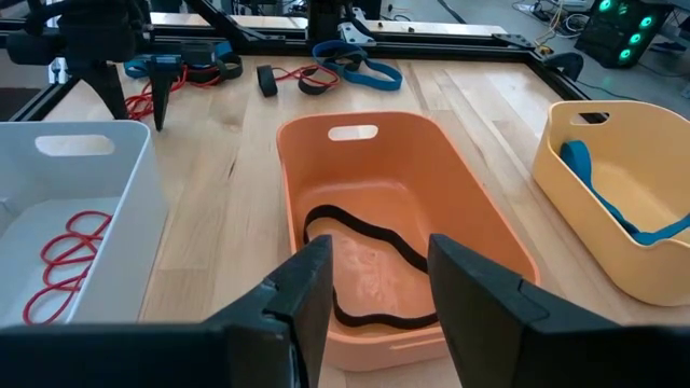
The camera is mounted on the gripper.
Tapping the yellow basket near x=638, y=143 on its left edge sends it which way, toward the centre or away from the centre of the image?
away from the centre
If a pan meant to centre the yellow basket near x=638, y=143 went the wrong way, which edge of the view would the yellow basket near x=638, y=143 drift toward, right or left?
right
